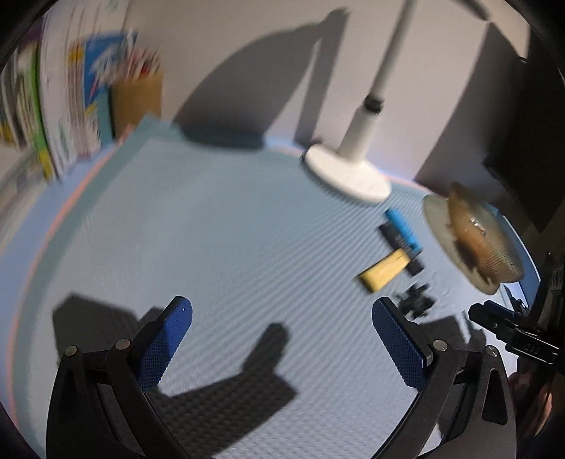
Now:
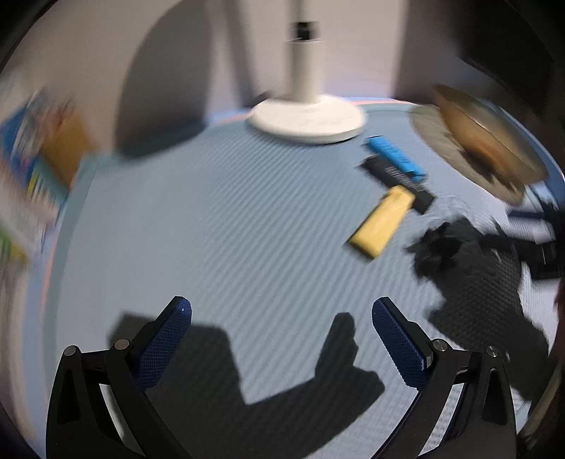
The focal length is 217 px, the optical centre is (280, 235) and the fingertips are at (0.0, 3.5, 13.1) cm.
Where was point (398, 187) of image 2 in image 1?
[400, 250]
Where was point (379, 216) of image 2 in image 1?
[383, 266]
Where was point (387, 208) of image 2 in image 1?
[390, 263]
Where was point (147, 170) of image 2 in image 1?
[203, 159]
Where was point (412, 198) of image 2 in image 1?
[407, 262]
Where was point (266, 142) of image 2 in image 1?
[313, 183]
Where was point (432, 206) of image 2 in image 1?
[419, 273]
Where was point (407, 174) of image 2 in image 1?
[408, 244]
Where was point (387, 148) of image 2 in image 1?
[400, 221]
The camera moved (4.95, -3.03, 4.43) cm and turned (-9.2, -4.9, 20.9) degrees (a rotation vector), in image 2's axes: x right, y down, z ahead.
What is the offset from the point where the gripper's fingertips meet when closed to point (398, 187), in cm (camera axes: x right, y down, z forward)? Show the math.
Same point in image 1: (400, 250)
Lens distortion: too large to triangulate
Depth by eye ≈ 18.1 cm
Right of the camera ≈ 11.2 cm
Down from the camera ≈ -4.6 cm
From the fingertips = (right, down, depth) − fingertips = (11.2, -4.6, 18.1) − (0.0, 3.5, 13.1) = (11.2, -8.1, 5.0) cm
Would the fingertips close on that exact spot? no
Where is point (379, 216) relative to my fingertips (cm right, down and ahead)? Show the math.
Same point in image 1: (383, 266)
Lens distortion: small
With the camera's turn undone = (383, 266) rotated by (9.2, 4.9, -20.9) degrees = (405, 188)
Shift in y = 188 − 216 = -28 px
Pixels from centre = 188 − 235 = -47 px
Depth = (focal length × move down − pixels from centre × move ahead) ÷ shift = (217 × (-3.03) − (-47) × 4.43) ÷ (-28) = (-657.51 − (-208.21)) ÷ (-28) = -449.3 ÷ (-28) = 16.0 cm
Right of the camera ≈ 8.0 cm
Down from the camera ≈ -1.5 cm
From the fingertips = (right, down, depth) − fingertips = (8.0, -1.5, 16.0) − (0.0, 3.5, 13.1) = (8.0, -5.0, 2.9) cm
Would the fingertips close on that exact spot? no
